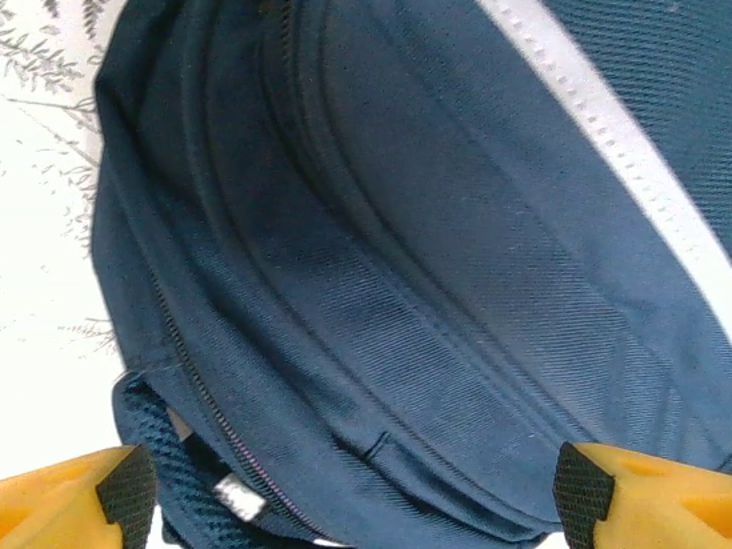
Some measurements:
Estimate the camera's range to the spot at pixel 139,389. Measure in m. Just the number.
0.163
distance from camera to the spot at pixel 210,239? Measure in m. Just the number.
0.142
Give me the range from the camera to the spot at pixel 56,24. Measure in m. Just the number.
0.181
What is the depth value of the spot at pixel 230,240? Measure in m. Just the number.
0.140
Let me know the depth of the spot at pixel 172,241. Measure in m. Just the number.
0.143
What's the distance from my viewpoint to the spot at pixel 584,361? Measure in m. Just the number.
0.149
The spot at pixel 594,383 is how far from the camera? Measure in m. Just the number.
0.152
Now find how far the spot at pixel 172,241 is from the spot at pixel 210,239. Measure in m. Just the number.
0.011
